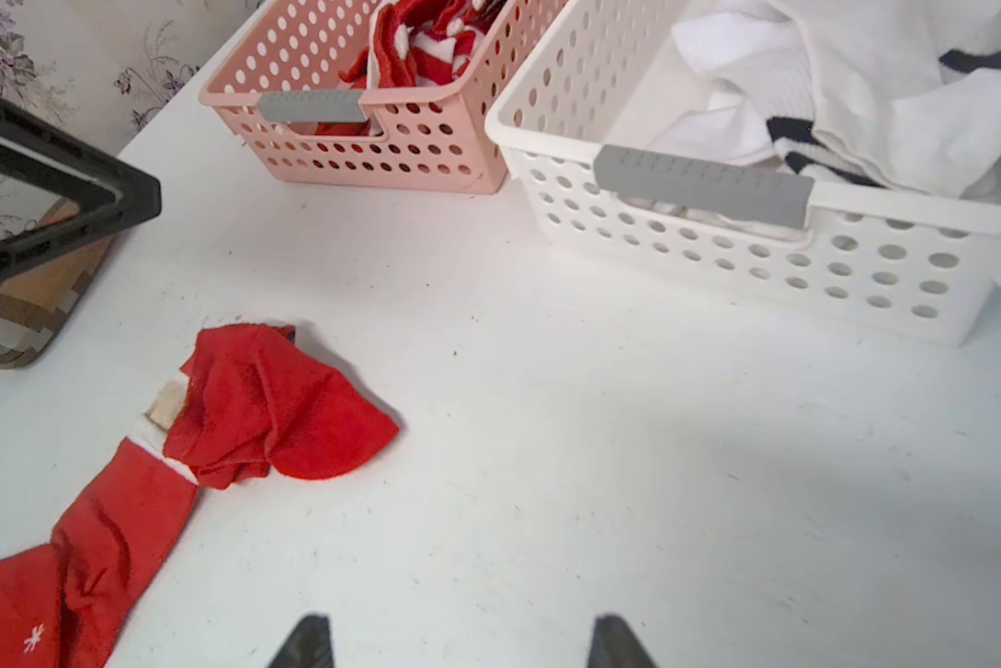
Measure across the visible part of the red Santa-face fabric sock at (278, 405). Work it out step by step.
Actual size ≈ 7.4 cm
Edge pixels: (271, 326), (284, 473)
Size in pixels = √((284 − 271)² + (473 − 326)²) = 148 px
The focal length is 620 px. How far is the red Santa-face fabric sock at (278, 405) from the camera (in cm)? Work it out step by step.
Depth = focal length × actual size ÷ size in pixels = 620 × 7.4 ÷ 148 = 31.0 cm
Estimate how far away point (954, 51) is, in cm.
31.9
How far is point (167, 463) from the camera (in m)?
0.346
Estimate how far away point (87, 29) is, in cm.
62.5
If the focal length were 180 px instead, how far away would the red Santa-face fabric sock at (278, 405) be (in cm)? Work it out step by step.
Depth = focal length × actual size ÷ size in pixels = 180 × 7.4 ÷ 148 = 9.0 cm
